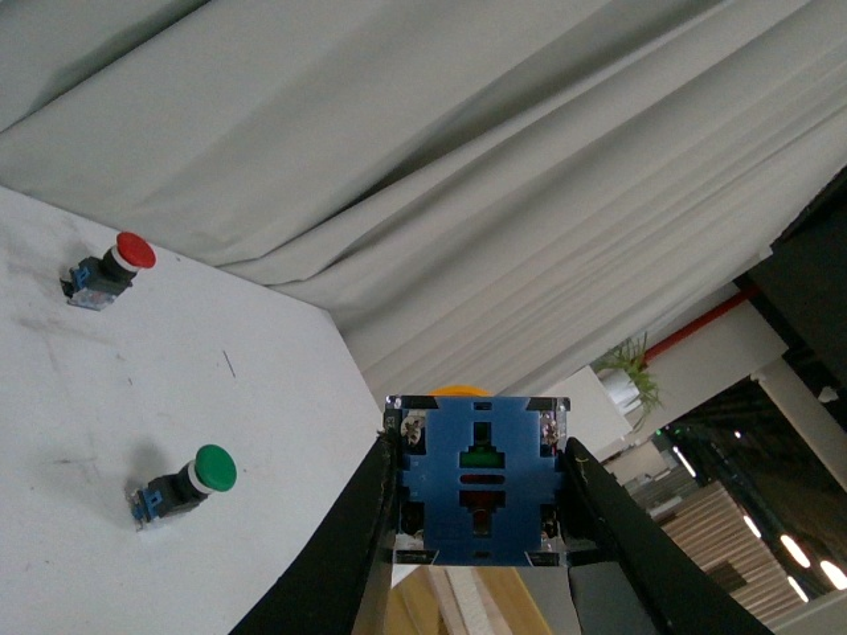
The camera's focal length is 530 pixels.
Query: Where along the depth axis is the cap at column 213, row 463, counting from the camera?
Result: It's about 38.5 centimetres away.
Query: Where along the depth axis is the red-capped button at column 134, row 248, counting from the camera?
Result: It's about 45.8 centimetres away.
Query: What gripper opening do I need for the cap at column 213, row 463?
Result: Maybe 3.6 centimetres.
